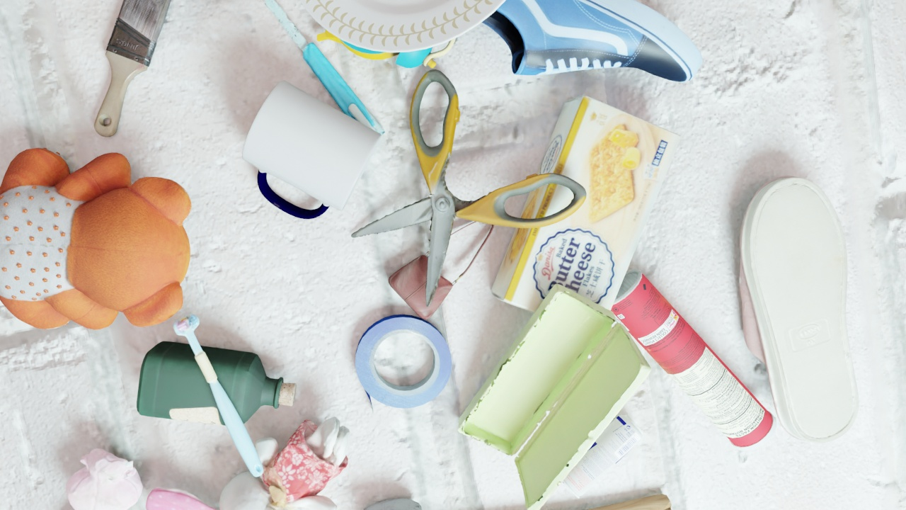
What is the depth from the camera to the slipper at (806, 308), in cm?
66.6
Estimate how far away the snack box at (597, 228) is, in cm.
62.7
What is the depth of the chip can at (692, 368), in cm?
65.8
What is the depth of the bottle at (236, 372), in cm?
59.8
